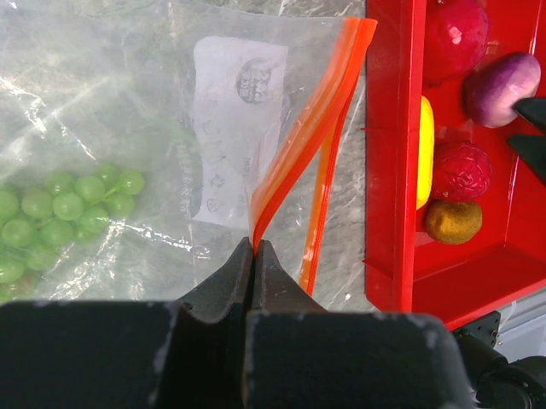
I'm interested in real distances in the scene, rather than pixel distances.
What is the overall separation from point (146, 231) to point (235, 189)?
8.4 centimetres

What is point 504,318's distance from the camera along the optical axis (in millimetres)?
549

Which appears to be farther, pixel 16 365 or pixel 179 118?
pixel 179 118

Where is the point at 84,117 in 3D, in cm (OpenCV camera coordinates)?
(-13.6, -6.5, 24.1)

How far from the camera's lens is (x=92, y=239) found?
0.264m

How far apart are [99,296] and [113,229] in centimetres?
6.0

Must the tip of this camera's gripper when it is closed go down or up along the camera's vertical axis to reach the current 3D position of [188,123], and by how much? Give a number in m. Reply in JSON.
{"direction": "up", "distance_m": 0.085}

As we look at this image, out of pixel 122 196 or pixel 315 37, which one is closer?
pixel 122 196

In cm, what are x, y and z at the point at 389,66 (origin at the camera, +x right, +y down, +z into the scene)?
(10.0, -11.9, 28.2)

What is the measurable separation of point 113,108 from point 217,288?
0.212 m

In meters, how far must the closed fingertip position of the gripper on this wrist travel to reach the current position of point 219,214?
0.158

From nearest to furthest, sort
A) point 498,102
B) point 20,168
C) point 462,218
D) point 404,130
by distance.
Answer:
point 20,168
point 404,130
point 498,102
point 462,218

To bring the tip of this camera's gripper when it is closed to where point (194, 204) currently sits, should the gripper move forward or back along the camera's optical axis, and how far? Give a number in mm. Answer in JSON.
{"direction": "forward", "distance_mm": 141}

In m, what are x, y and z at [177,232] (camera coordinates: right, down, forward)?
(-0.082, 0.022, 0.290)

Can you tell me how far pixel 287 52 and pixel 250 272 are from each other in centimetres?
24.2

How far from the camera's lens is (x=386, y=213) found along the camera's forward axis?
0.322m

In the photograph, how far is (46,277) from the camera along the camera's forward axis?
25.7cm

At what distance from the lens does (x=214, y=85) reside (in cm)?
27.2

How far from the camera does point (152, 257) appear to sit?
28.6 centimetres

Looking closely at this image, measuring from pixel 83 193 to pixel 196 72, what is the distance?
12.9 centimetres

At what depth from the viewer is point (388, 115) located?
0.958 feet

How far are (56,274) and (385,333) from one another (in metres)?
0.293

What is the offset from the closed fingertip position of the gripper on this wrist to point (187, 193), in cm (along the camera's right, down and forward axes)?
(-6.6, -2.9, 13.6)

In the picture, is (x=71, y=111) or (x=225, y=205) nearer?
(x=71, y=111)

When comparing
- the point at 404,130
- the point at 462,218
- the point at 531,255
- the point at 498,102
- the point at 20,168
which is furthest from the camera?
the point at 531,255

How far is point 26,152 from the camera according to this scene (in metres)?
0.232

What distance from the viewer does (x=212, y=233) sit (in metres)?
0.303
